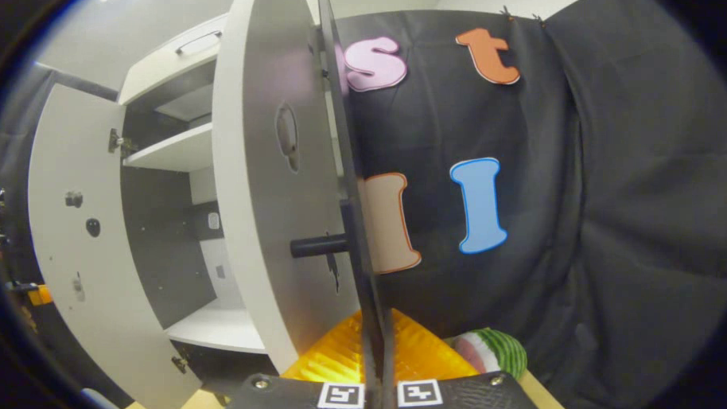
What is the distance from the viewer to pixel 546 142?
31.9 centimetres

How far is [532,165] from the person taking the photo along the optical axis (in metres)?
0.326

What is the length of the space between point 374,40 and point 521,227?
16.31 inches

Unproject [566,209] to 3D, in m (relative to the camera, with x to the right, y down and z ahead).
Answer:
(0.343, 0.009, 0.329)

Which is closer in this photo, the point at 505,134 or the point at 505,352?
the point at 505,352

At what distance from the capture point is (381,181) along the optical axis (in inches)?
13.65

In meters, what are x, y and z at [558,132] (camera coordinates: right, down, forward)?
(0.321, -0.138, 0.314)

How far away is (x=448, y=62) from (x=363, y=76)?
13.8cm

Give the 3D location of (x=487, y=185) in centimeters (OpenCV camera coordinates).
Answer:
(18.0, -3.1, 33.7)

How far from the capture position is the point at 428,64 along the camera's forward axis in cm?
32.8

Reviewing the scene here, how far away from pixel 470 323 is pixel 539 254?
0.178m

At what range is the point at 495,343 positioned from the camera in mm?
235

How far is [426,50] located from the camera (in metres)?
0.327

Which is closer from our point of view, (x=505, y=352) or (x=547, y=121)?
(x=505, y=352)

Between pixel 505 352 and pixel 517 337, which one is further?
pixel 517 337

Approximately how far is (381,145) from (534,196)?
9.95 inches

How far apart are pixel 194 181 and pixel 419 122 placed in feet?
1.170

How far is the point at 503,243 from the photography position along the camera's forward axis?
0.343 meters

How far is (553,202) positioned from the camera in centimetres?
32.9

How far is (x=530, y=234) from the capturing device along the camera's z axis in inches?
13.30

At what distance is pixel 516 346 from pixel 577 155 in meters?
0.361
